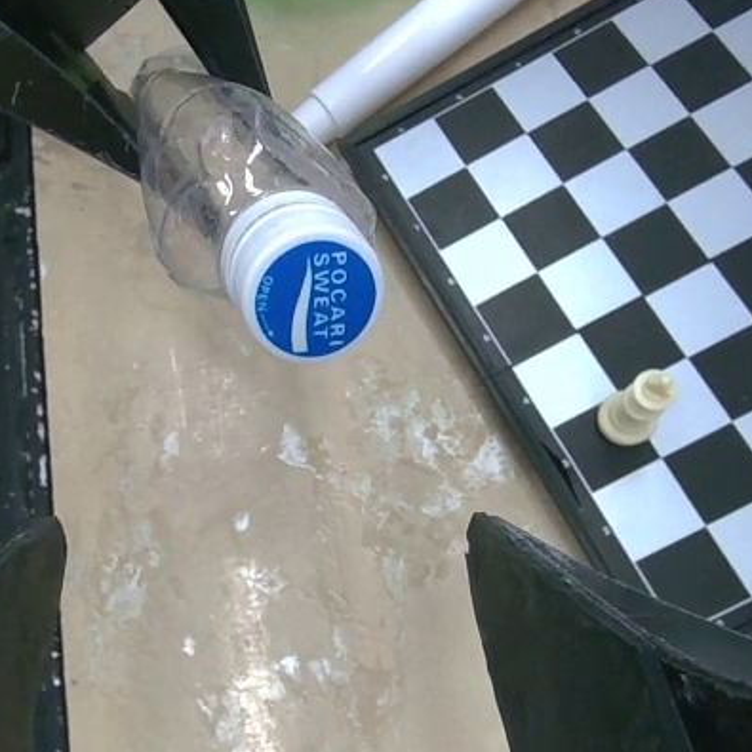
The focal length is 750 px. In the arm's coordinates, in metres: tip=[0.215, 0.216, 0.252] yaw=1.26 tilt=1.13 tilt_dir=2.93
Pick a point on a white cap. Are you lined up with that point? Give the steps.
White cap: pixel (299, 265)
Where the gripper would land if lowered vertically: (364, 592)
Error right in the image ≈ 0.010 m (measured parallel to the ground, though from here the point appears left of the landing spot)
Error up in the image ≈ 0.050 m
Image right, in the arm's axes = (cos(yaw), sin(yaw)) = (cos(1.26), sin(1.26)) = (0.306, 0.952)
Image up, in the arm's axes = (-sin(yaw), cos(yaw)) = (-0.952, 0.306)
Move = error right × image right + error up × image up = 0.010 × (0.306, 0.952) + 0.050 × (-0.952, 0.306) = (-0.045, 0.025) m
New position = tip + move = (0.215, 0.216) + (-0.045, 0.025) = (0.170, 0.241) m
Length of the move = √((-0.045)² + 0.025²) = 0.051 m
Lined up (within 0.02 m)? 0.051 ≥ 0.02, so no
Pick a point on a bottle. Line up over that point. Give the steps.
Bottle: pixel (261, 223)
Where the gripper would land if lowered vertically: (364, 592)
Error right in the image ≈ 0.002 m
Error up in the image ≈ 0.060 m
Image right, in the arm's axes = (cos(yaw), sin(yaw)) = (cos(1.26), sin(1.26)) = (0.306, 0.952)
Image up, in the arm's axes = (-sin(yaw), cos(yaw)) = (-0.952, 0.306)
Move = error right × image right + error up × image up = 0.002 × (0.306, 0.952) + 0.060 × (-0.952, 0.306) = (-0.057, 0.020) m
New position = tip + move = (0.215, 0.216) + (-0.057, 0.020) = (0.158, 0.236) m
Length of the move = √((-0.057)² + 0.020²) = 0.060 m
Lined up to begin with (within 0.02 m)? 0.060 ≥ 0.02, so no
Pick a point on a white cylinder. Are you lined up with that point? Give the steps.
White cylinder: pixel (465, 4)
Where the gripper would land if lowered vertically: (364, 592)
Error right in the image ≈ 0.067 m
Error up in the image ≈ 0.310 m
Image right, in the arm's axes = (cos(yaw), sin(yaw)) = (cos(1.26), sin(1.26)) = (0.306, 0.952)
Image up, in the arm's axes = (-sin(yaw), cos(yaw)) = (-0.952, 0.306)
Move = error right × image right + error up × image up = 0.067 × (0.306, 0.952) + 0.310 × (-0.952, 0.306) = (-0.275, 0.159) m
New position = tip + move = (0.215, 0.216) + (-0.275, 0.159) = (-0.060, 0.375) m
Length of the move = √((-0.275)² + 0.159²) = 0.318 m
Lined up (within 0.02 m)? 0.318 ≥ 0.02, so no
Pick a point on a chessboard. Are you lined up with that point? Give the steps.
Chessboard: pixel (625, 198)
Where the gripper would land if lowered vertically: (364, 592)
Error right in the image ≈ 0.137 m
Error up in the image ≈ 0.190 m
Image right, in the arm's axes = (cos(yaw), sin(yaw)) = (cos(1.26), sin(1.26)) = (0.306, 0.952)
Image up, in the arm's axes = (-sin(yaw), cos(yaw)) = (-0.952, 0.306)
Move = error right × image right + error up × image up = 0.137 × (0.306, 0.952) + 0.190 × (-0.952, 0.306) = (-0.139, 0.189) m
New position = tip + move = (0.215, 0.216) + (-0.139, 0.189) = (0.076, 0.405) m
Length of the move = √((-0.139)² + 0.189²) = 0.235 m
Lined up (within 0.02 m)? 0.235 ≥ 0.02, so no
